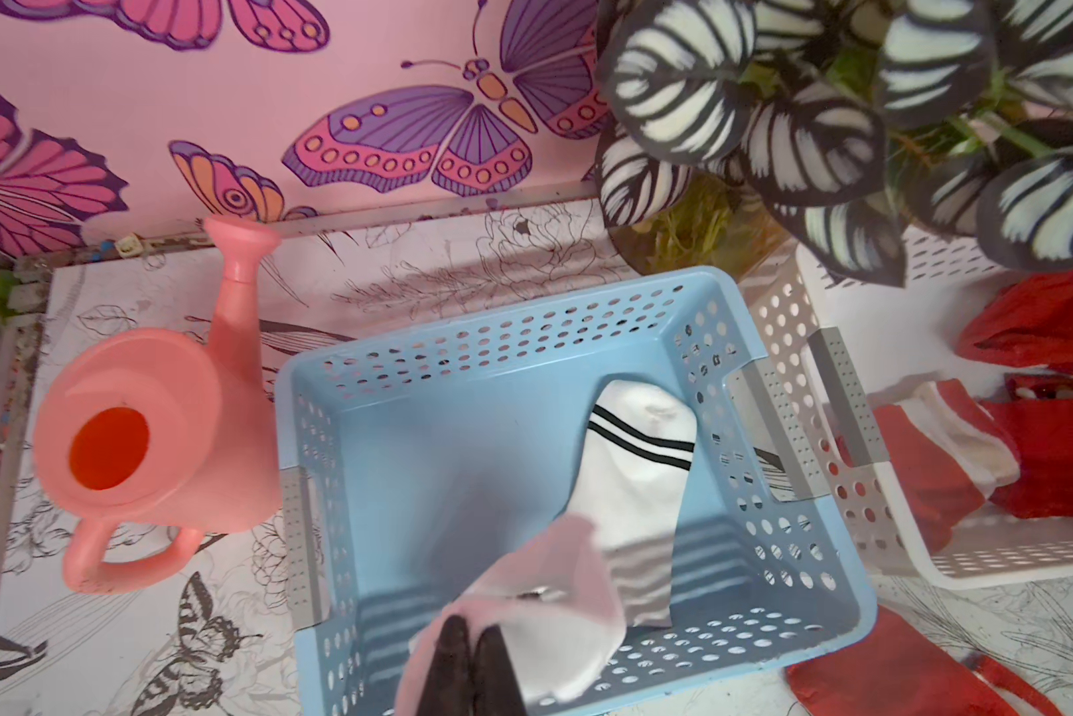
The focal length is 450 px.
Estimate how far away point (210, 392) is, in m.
0.231
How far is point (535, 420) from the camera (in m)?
0.344
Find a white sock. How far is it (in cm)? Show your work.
Pixel: (643, 430)
Edges: (571, 495), (679, 510)
Apparent size = √((679 − 571)² + (510 − 495)²) = 109 px
True size ≈ 7.8 cm
Depth = focal length × true size / apparent size = 450 × 7.8 / 109 = 32.2 cm
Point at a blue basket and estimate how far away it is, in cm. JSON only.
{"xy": [430, 422], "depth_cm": 34.4}
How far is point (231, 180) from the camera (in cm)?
39.0
